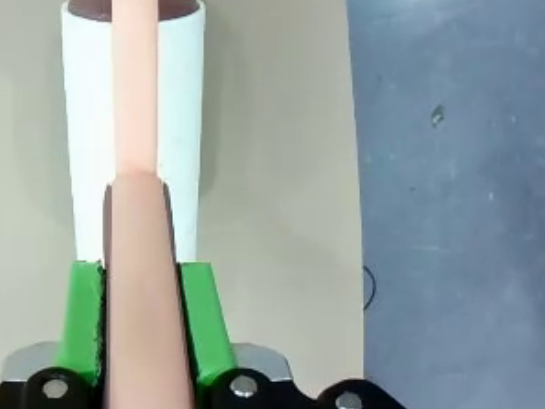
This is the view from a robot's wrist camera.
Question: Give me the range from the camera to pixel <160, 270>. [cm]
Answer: 15 centimeters

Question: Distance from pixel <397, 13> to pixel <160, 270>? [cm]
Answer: 106 centimeters

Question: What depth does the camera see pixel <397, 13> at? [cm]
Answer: 113 centimeters

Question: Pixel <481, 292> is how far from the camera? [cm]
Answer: 151 centimeters

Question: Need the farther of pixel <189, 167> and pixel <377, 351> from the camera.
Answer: Pixel <377, 351>

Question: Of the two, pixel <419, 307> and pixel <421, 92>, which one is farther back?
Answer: Pixel <419, 307>

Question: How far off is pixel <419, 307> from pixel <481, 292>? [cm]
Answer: 15 centimeters

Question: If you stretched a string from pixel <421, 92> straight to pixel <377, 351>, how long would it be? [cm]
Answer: 65 centimeters

